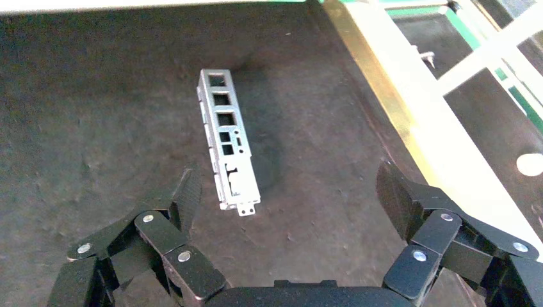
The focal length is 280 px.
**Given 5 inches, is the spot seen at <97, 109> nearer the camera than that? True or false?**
False

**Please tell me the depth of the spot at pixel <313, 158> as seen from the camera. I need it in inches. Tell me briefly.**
11.2 inches or so.

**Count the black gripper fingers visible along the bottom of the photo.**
Two.

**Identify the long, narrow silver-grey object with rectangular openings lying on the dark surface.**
It is a slotted bracket-like part that appears to be made of metal.

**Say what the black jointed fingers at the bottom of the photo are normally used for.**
Gripping and picking up objects.

